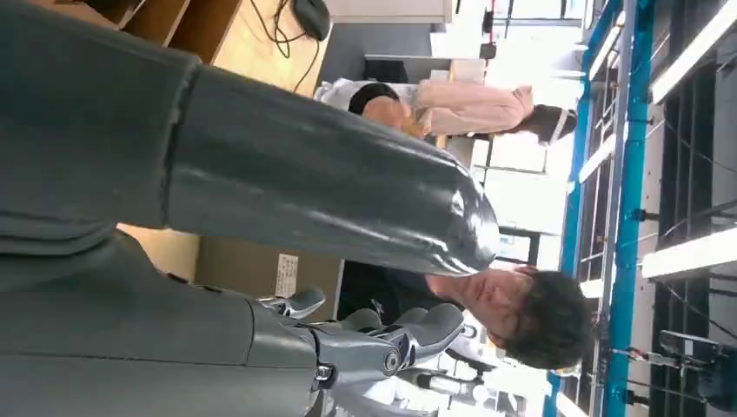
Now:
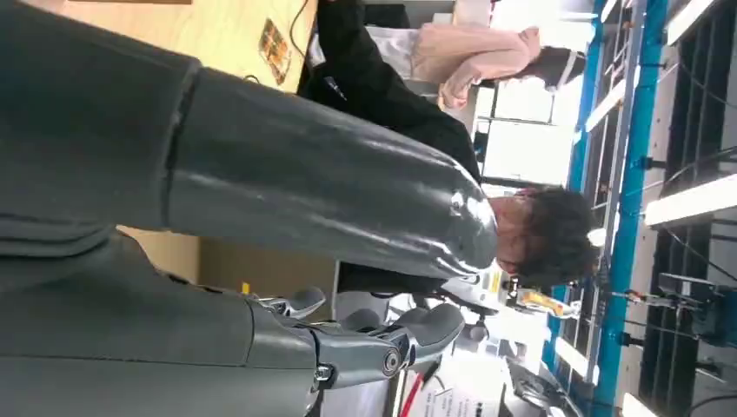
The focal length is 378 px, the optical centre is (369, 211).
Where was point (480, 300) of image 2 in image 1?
[478, 355]
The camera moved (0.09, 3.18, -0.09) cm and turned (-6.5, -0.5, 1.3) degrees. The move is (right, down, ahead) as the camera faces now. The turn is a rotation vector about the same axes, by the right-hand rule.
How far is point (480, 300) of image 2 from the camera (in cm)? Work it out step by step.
Same point in image 1: (478, 355)
Lens distortion: small
With the camera's turn undone = (478, 355) rotated by (6.5, 0.5, -1.3) degrees = (480, 306)
Disparity in y = 306 − 300 = 6 px, too small to triangulate
Estimated depth ≈ 186.0 cm
